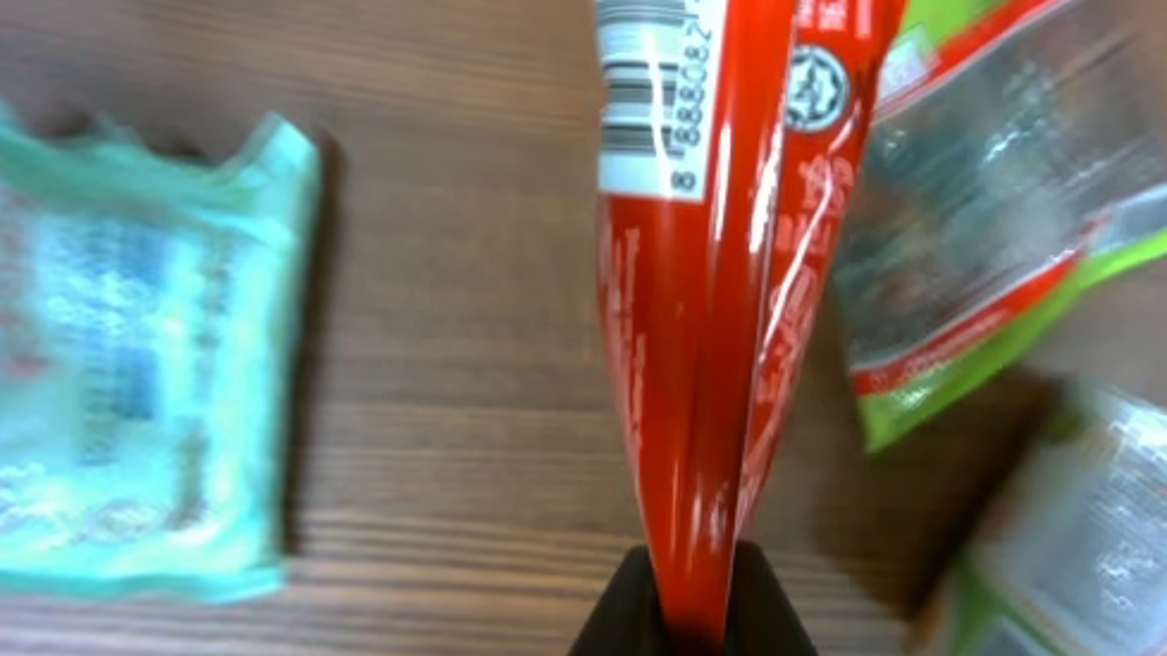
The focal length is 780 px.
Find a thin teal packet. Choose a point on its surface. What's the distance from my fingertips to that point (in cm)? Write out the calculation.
Where the fingertips would meet: pixel (690, 586), depth ≈ 9.5 cm
Thin teal packet: pixel (120, 251), depth ≈ 17.6 cm
Ahead = object depth − fingertip depth = 17.6 − 9.5 = 8.1 cm
Right of the fingertips ≈ -13.2 cm
Down from the fingertips ≈ -4.8 cm
Distance = √(ahead² + right² + down²) = √(8.1² + (-13.2)² + (-4.8)²) = 16.2 cm
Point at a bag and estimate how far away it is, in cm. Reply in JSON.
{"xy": [1034, 192], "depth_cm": 22.3}
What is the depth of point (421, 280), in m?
0.223
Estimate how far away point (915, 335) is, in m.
0.224
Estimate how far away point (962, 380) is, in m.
0.235
